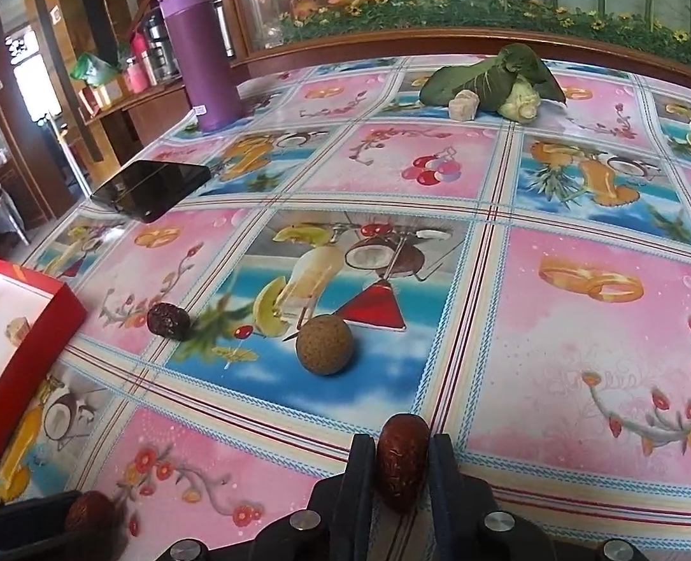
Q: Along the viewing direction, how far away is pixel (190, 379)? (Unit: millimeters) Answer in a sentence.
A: It's 166 millimeters away.
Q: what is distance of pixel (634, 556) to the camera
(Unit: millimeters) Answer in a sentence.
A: It's about 46 millimeters away.
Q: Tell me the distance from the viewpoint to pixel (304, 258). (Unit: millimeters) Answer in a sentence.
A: Pixel (304, 258) sits about 210 millimeters away.
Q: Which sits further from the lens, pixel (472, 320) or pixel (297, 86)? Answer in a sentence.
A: Pixel (297, 86) is more distant.
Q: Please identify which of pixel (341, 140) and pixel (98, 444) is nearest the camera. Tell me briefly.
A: Looks like pixel (98, 444).
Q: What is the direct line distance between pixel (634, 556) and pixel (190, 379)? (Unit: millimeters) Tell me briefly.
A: About 176 millimeters.
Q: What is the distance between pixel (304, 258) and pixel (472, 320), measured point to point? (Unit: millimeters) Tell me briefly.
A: Straight line: 96 millimeters.
